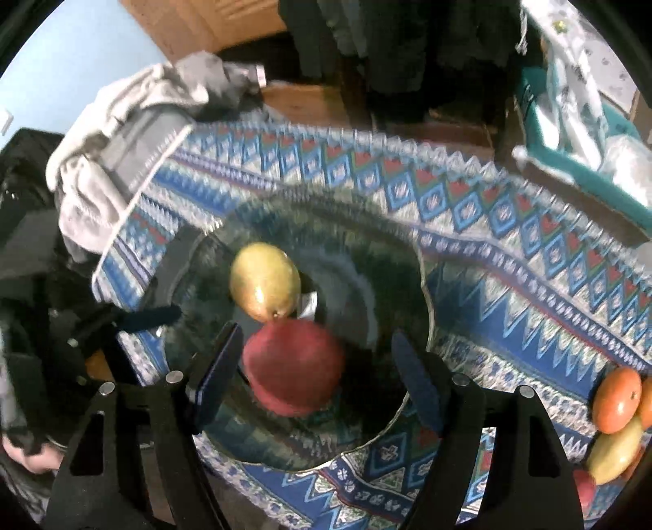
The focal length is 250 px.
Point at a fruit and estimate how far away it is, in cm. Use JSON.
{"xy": [263, 282], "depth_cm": 18.5}
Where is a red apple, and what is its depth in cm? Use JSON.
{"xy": [293, 361], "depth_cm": 14.1}
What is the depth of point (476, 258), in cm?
16.4
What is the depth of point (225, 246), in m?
0.262
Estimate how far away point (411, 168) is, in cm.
22.8
